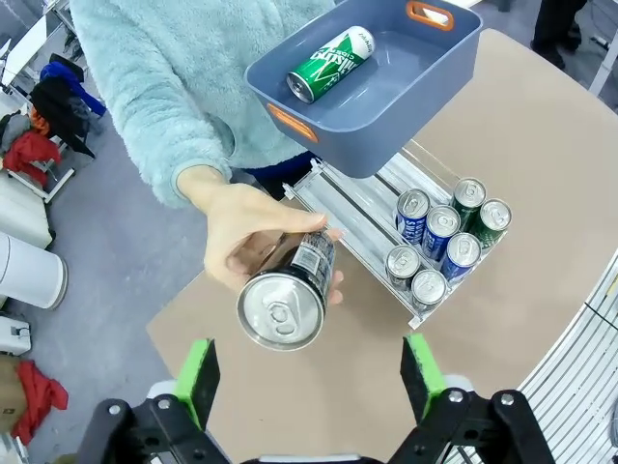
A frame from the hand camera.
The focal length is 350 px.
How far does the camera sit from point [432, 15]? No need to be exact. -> roughly 41cm
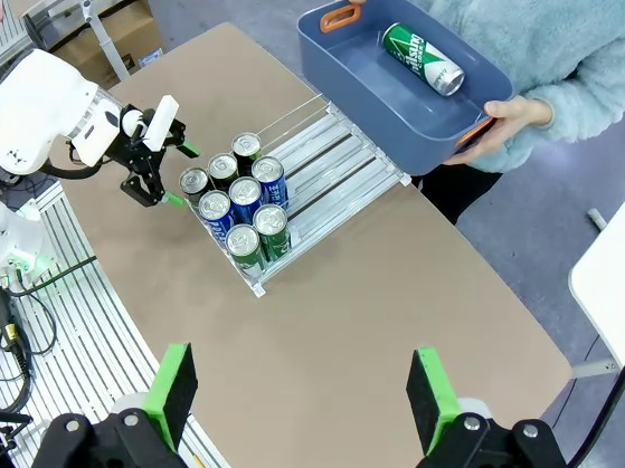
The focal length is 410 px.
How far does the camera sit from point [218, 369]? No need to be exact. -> roughly 66cm
